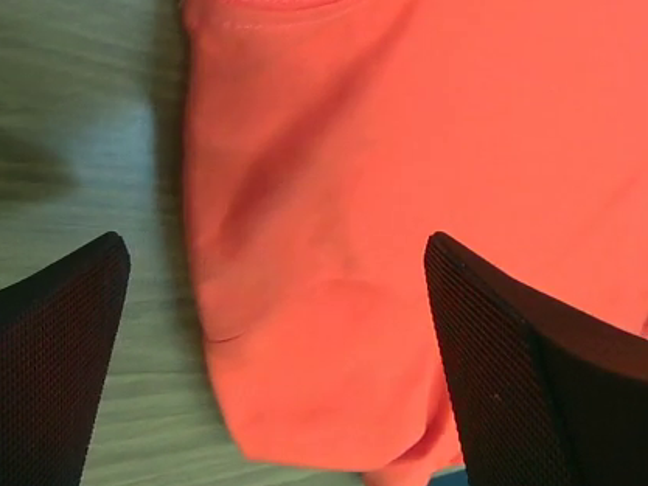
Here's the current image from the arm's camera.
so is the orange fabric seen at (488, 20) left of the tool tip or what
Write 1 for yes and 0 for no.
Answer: 0
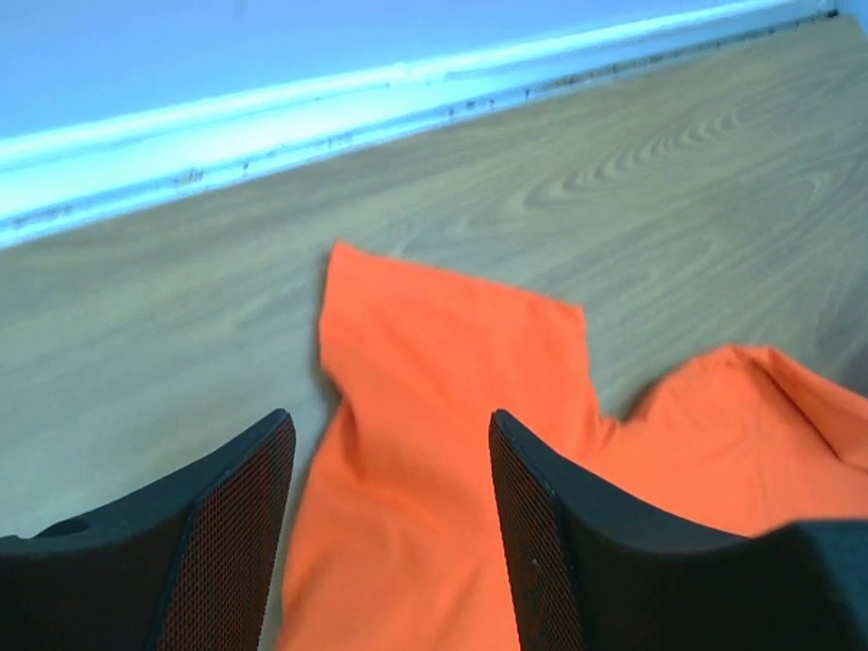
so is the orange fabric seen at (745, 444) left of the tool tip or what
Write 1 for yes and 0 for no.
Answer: 0
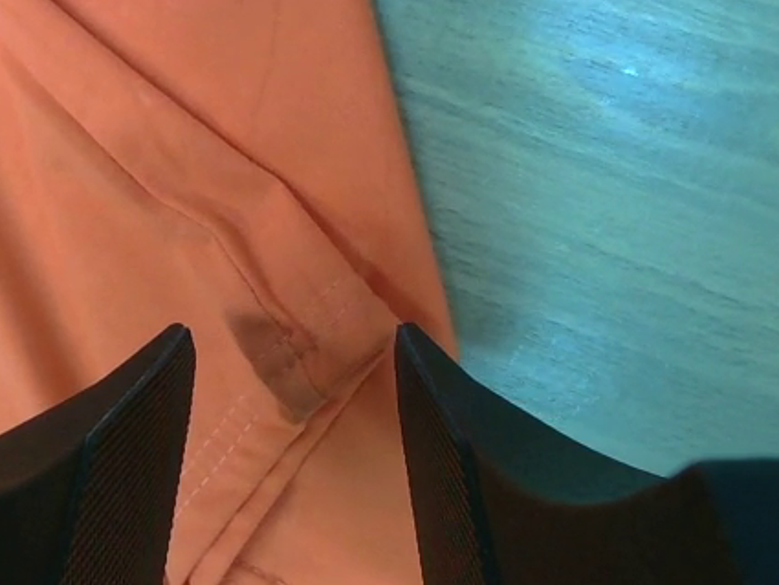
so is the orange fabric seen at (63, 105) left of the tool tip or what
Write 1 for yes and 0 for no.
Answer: 1
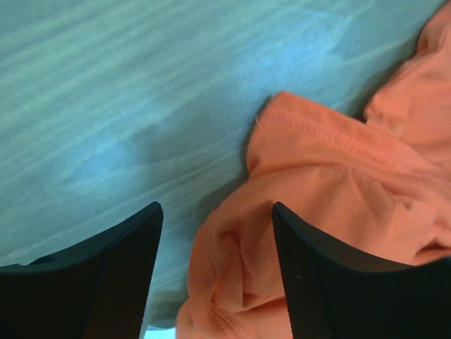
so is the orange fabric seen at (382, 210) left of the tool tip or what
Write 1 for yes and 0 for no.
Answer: 0
